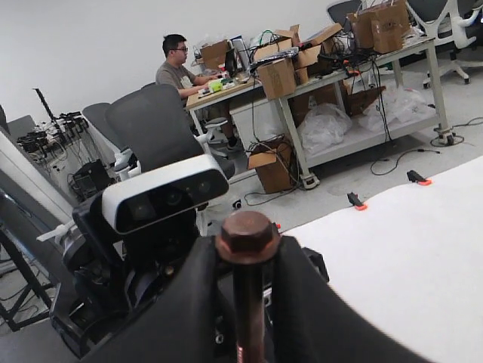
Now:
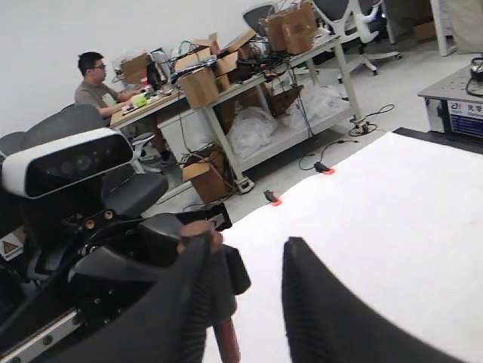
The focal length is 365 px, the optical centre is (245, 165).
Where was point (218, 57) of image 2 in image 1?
[300, 49]
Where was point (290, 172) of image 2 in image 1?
[360, 174]
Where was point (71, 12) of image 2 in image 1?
out of view
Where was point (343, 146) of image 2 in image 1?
[424, 155]
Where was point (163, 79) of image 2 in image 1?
[239, 66]
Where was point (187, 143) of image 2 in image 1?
[256, 132]
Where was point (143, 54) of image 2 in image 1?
[223, 41]
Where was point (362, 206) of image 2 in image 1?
[468, 227]
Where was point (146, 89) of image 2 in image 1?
[223, 75]
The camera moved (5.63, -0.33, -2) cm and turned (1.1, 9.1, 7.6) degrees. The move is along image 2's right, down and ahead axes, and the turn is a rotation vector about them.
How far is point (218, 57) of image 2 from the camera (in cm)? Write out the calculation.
Match in image 1: (300, 49)
Lens distortion: small
Corrected for the turn = (300, 49) rotated by (-1.1, -9.1, -7.6) degrees = (227, 55)
Shift in x = 227 - 218 = 9 px, too small to triangulate
Depth by eye ≈ 279.2 cm
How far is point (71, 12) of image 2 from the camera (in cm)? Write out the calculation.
Match in image 1: out of view, so can't triangulate
Depth by eye ≈ 408.5 cm
